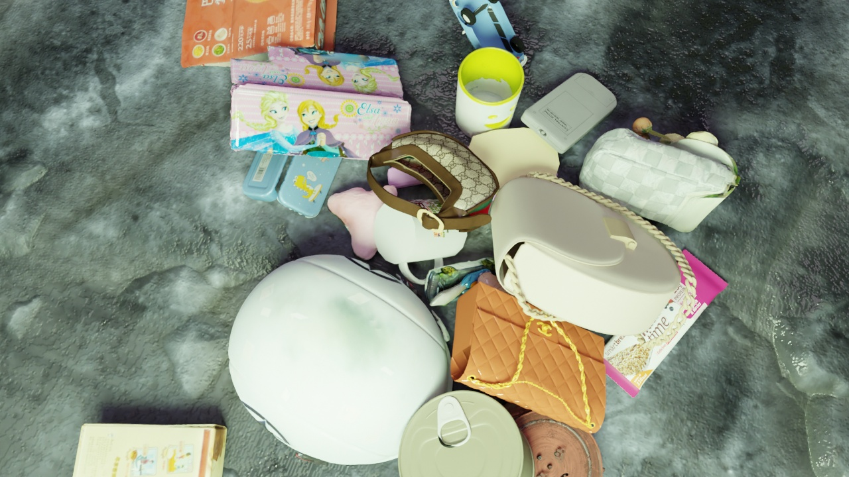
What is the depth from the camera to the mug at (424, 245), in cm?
74.9
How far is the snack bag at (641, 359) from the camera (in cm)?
76.5
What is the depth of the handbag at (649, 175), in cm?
77.7
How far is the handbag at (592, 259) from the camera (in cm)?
70.3
